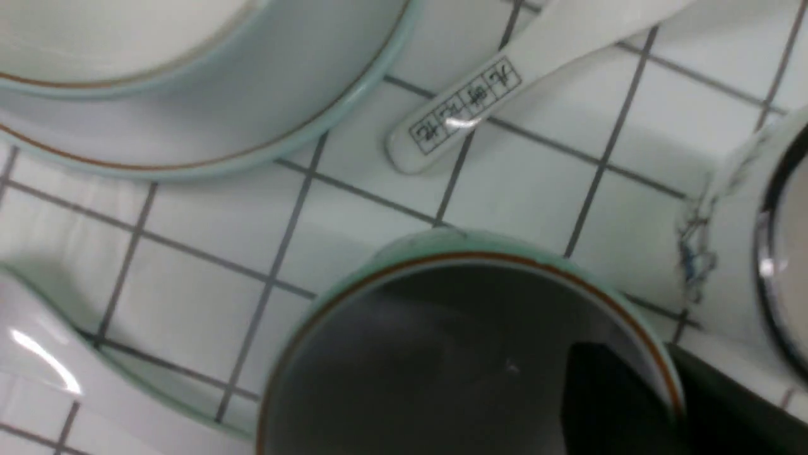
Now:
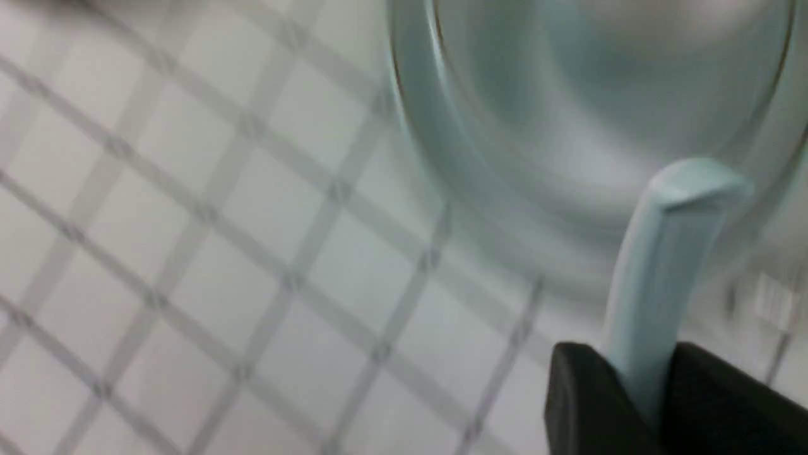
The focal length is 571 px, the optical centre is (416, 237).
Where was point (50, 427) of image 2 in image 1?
out of view
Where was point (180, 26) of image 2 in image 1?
out of view
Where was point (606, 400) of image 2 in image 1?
on the gripper
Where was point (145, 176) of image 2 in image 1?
out of view
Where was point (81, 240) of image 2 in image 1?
out of view
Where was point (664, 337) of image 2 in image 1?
moved
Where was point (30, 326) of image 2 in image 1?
out of view
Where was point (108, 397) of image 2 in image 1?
out of view
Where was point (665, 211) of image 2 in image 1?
moved
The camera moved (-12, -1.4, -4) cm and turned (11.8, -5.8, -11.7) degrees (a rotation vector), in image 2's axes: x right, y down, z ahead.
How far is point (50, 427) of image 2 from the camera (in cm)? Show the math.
Match in image 1: out of view, so can't triangulate
Depth ≈ 25.0 cm
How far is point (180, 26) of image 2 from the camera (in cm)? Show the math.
Match in image 1: out of view, so can't triangulate
Depth ≈ 27.3 cm
